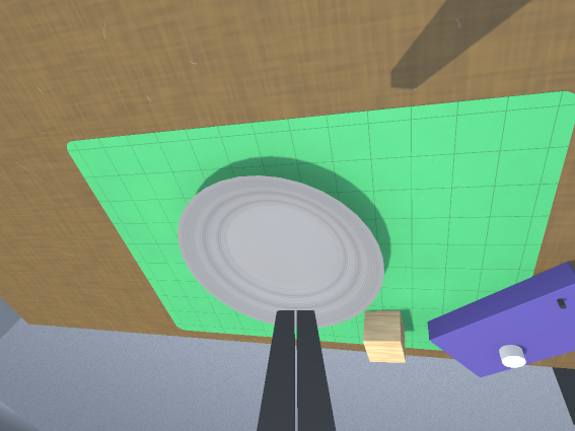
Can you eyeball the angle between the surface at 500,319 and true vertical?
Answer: 89°
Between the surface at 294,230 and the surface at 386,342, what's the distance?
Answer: 0.139 metres
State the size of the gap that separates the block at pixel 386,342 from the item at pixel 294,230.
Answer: 0.019 metres
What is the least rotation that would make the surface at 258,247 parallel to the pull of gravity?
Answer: 90°
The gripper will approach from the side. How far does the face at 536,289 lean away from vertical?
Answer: 0°
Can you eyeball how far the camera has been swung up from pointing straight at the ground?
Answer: 41°
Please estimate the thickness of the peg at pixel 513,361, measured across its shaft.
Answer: 0.019 metres
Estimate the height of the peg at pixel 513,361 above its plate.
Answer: 0.011 metres
